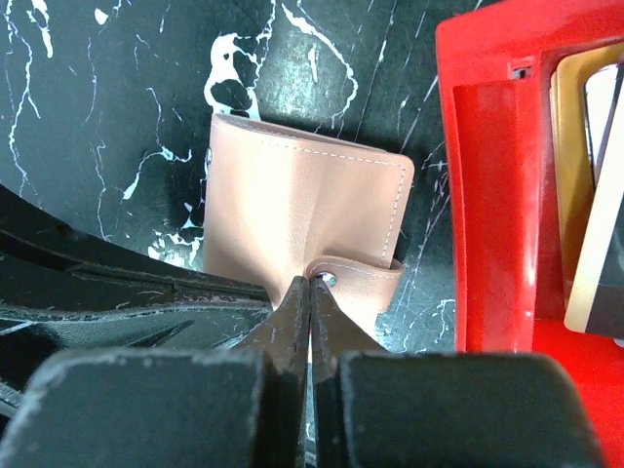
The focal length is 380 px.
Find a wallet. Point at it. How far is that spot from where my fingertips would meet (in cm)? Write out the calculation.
Where the fingertips would meet: at (311, 288), depth ~ 14.9 cm
Wallet: at (302, 204), depth ~ 14.7 cm
Forward = object depth - fingertip depth = 14.7 - 14.9 = -0.2 cm
Right of the fingertips ~ -0.3 cm
Down from the fingertips ~ -3.2 cm
Total distance = sqrt(forward**2 + right**2 + down**2) = sqrt((-0.2)**2 + (-0.3)**2 + (-3.2)**2) = 3.2 cm
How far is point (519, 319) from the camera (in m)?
0.106
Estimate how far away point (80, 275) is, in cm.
11.9
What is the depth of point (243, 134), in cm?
14.4
